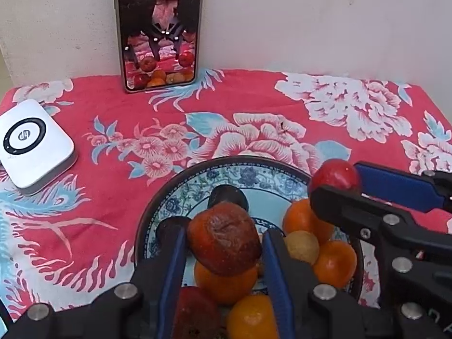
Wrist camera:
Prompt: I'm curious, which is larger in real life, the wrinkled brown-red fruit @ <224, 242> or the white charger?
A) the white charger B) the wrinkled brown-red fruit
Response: A)

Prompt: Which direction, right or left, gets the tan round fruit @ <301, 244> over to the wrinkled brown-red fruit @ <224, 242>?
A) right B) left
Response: B)

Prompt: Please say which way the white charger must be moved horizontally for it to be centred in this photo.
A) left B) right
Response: B)

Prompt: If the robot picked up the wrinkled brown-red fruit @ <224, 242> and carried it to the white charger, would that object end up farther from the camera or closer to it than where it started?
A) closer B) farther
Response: B)

